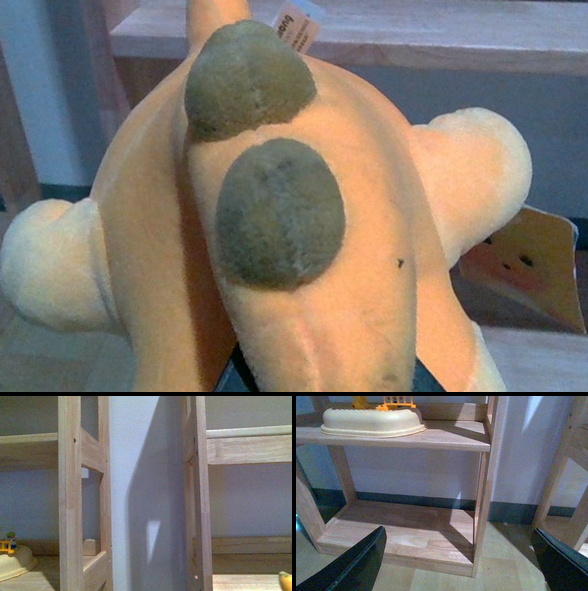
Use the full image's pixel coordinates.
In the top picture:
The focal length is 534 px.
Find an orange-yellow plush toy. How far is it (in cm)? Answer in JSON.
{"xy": [287, 236], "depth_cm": 6.3}
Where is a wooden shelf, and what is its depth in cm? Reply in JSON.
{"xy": [501, 35], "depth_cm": 35.9}
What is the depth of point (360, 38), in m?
0.355
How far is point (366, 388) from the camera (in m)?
0.061
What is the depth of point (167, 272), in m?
0.116
